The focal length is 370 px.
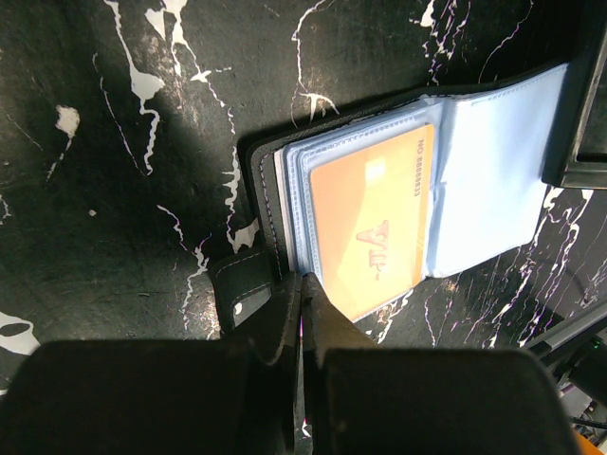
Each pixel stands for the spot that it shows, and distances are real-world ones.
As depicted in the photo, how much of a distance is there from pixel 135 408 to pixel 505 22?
0.587 ft

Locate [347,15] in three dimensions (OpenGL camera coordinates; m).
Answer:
(0.013, 0.067, -0.114)

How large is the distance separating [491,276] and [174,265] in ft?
0.700

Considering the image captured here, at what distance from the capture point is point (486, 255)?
0.187 m

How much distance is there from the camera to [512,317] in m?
0.308

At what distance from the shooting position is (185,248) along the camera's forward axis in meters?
0.125

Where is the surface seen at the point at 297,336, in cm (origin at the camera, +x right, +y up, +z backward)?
(-0.2, -2.6, -9.2)

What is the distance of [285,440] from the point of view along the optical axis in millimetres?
75

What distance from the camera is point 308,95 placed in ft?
0.394

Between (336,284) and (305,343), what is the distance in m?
0.075

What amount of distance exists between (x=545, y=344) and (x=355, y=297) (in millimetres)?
328

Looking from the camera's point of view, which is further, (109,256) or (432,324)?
(432,324)

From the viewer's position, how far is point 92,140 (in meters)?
0.096

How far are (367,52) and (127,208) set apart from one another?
92 millimetres

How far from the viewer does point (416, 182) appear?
14.7 centimetres

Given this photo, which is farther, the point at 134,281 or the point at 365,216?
the point at 365,216

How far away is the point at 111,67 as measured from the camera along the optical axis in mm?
90

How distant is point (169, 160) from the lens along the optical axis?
108mm

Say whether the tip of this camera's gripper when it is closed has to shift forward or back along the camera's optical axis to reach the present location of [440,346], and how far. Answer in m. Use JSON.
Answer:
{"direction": "forward", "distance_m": 0.115}

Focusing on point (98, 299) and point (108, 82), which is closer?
point (108, 82)

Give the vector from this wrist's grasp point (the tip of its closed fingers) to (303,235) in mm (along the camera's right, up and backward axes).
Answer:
(1, 18, 15)

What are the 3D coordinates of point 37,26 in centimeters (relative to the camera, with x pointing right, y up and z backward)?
(-5.9, 4.5, -8.0)

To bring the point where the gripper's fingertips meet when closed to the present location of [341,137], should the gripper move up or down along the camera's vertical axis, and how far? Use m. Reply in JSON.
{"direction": "up", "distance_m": 0.050}

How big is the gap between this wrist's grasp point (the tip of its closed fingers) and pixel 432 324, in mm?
132

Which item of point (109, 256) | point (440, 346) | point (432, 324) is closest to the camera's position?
point (109, 256)

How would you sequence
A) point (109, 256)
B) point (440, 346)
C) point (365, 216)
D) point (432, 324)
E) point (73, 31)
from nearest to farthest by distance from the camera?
point (73, 31), point (109, 256), point (365, 216), point (432, 324), point (440, 346)

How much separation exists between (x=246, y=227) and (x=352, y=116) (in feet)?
0.177
